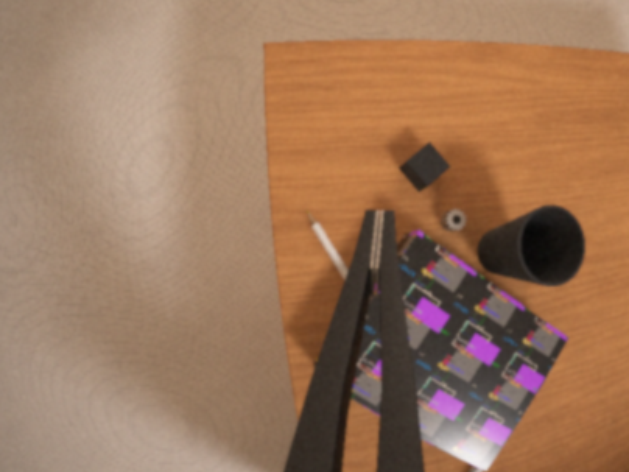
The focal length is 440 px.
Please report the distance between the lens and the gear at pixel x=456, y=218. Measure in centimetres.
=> Close to 45.0 centimetres.
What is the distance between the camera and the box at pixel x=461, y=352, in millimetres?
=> About 393 millimetres from the camera.
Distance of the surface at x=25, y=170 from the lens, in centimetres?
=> Maybe 105.6 centimetres.
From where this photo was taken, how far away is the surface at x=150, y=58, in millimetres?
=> Roughly 1094 millimetres from the viewpoint.
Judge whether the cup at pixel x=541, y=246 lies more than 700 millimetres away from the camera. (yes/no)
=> no
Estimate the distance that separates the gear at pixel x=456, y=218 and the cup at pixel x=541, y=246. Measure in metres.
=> Estimated: 0.095 metres.
